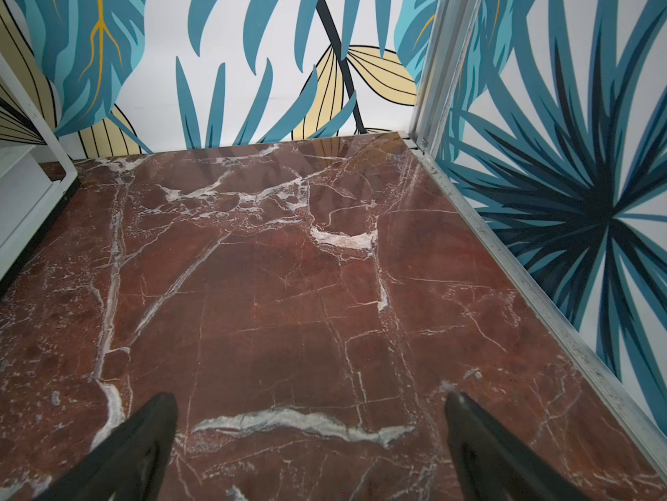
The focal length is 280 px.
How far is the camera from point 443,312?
0.230 m

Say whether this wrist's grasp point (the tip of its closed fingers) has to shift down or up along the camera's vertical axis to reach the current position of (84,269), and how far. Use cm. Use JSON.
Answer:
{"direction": "up", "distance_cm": 3.4}

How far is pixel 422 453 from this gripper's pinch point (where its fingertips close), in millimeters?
110

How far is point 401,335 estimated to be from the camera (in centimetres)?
21.5

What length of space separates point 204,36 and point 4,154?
24.0 cm

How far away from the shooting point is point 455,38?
0.371m

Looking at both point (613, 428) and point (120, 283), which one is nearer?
point (613, 428)

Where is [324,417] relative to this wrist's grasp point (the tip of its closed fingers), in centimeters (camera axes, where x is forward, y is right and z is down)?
(7.9, 0.2, 4.7)

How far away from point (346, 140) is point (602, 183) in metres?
0.271

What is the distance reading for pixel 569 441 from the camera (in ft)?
0.588

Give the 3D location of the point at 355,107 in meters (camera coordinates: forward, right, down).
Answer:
(0.429, 0.032, -0.203)

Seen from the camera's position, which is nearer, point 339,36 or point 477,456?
point 477,456

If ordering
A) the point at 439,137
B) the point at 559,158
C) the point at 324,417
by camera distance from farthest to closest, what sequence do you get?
the point at 439,137, the point at 559,158, the point at 324,417

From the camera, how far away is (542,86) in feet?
0.935

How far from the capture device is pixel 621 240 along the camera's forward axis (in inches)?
9.51

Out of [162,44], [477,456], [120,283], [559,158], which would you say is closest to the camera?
[477,456]

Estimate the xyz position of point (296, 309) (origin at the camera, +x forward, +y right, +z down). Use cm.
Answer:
(22.3, -3.1, 4.3)

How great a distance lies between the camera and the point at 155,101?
35.5cm

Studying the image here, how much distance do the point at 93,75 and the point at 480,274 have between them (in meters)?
0.483

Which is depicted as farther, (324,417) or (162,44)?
(162,44)

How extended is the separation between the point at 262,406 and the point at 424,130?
42.4 cm

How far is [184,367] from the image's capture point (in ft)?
0.611

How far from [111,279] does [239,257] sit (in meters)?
0.109

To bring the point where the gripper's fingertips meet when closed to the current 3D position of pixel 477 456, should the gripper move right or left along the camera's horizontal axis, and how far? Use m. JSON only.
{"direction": "right", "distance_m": 0.049}

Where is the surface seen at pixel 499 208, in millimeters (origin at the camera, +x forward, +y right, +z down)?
(359, 198, -48)

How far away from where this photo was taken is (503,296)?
0.244m

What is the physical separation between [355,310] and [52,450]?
0.205 metres
